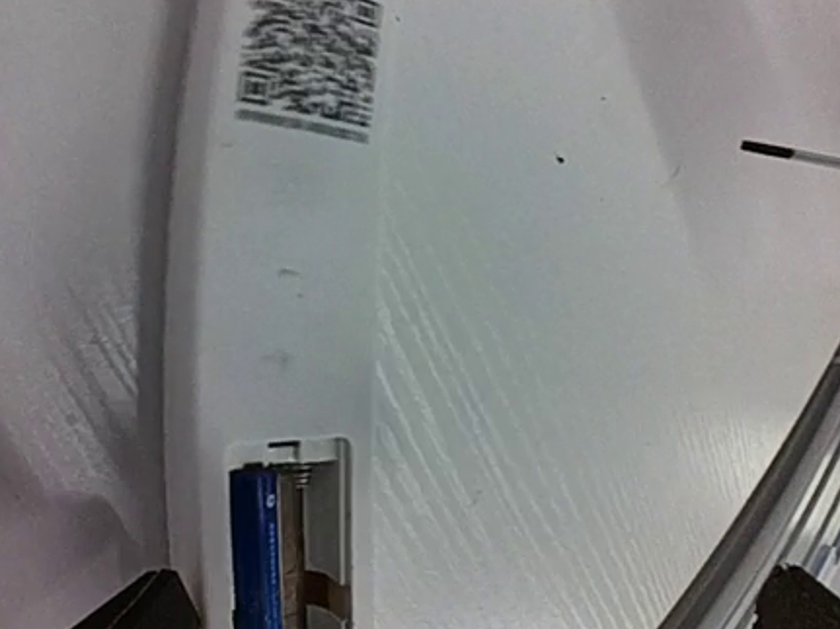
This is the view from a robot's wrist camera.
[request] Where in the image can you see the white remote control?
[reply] (267,310)
